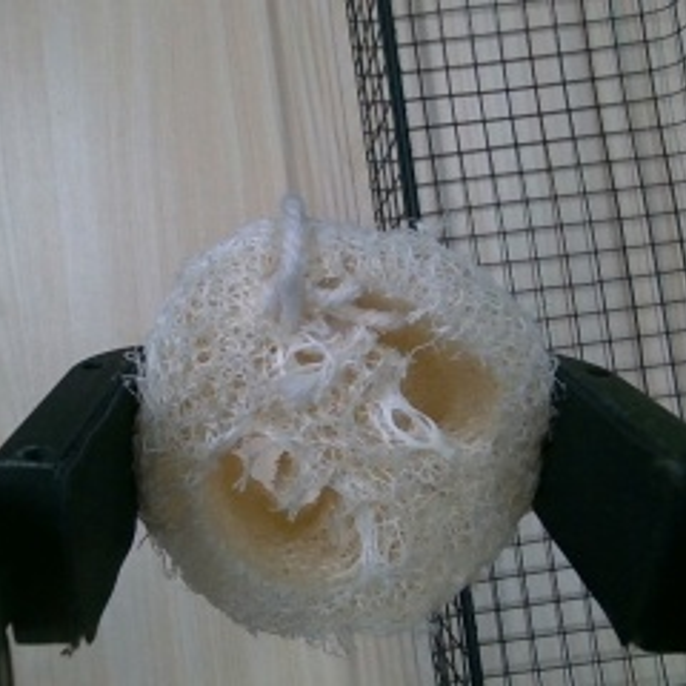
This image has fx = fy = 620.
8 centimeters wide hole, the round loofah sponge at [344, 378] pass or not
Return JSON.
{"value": true}
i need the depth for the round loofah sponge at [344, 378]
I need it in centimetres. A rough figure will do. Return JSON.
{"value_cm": 7}
